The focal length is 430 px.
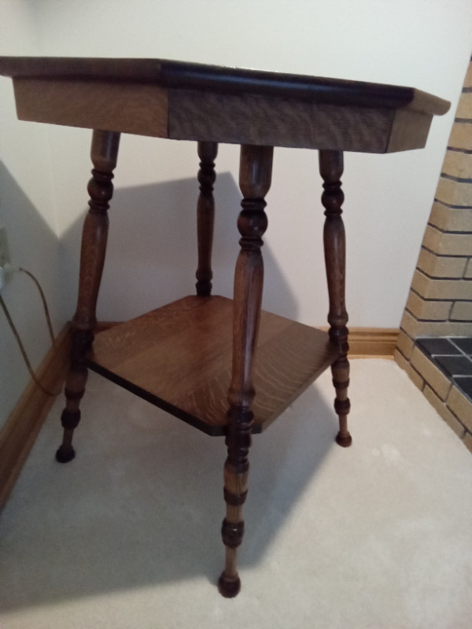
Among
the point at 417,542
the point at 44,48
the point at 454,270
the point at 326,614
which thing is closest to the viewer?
the point at 326,614

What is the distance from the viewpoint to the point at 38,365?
91cm

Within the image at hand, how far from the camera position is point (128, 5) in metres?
0.85

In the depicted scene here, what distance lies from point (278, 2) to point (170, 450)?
93cm

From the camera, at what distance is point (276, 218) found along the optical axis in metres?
1.06

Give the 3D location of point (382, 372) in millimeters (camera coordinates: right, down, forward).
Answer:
(400, 158, 1172)

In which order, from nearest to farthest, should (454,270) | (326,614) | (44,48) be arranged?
(326,614) → (44,48) → (454,270)

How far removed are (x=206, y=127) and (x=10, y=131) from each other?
557mm

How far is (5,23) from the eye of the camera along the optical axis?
0.72 m

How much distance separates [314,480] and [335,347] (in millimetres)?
253

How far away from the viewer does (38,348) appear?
2.99 ft

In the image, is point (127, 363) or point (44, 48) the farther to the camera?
point (44, 48)

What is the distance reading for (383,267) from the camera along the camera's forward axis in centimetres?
115

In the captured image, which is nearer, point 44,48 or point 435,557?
point 435,557

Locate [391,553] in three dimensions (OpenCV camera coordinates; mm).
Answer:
(246, 378, 680)

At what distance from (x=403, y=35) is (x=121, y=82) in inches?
30.8

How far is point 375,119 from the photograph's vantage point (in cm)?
44

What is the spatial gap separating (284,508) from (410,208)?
78 cm

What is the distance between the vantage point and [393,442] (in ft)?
3.00

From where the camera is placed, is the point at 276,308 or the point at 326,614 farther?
the point at 276,308

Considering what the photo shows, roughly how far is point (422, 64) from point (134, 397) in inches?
39.0

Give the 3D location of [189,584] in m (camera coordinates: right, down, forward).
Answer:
(-0.07, 0.39, 0.62)

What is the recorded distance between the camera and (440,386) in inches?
39.8
